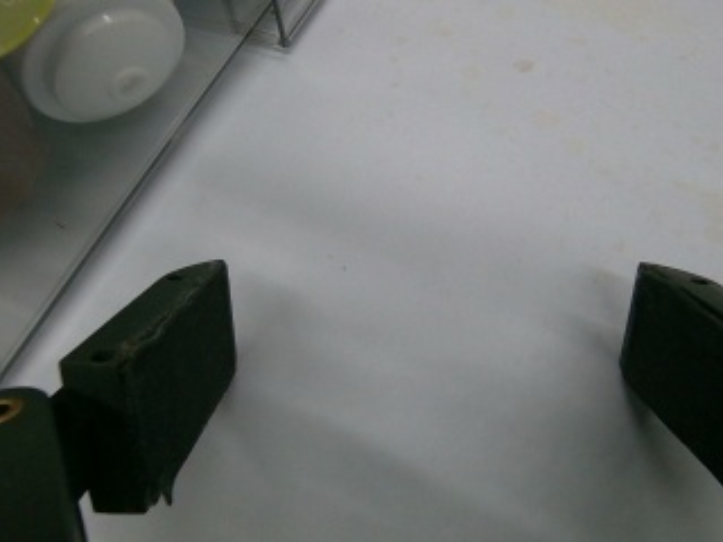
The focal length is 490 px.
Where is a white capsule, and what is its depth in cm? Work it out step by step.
Pixel: (105, 50)
Edge pixels: (19, 62), (179, 62)
Apparent span = 179 - 19 = 160 px
Physical span: about 3.3 cm
Distance from the camera = focal length * physical span / apparent span = 490 * 3.3 / 160 = 10.1 cm
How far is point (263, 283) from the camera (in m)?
0.112
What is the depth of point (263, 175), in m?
0.126
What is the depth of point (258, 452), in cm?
9.6
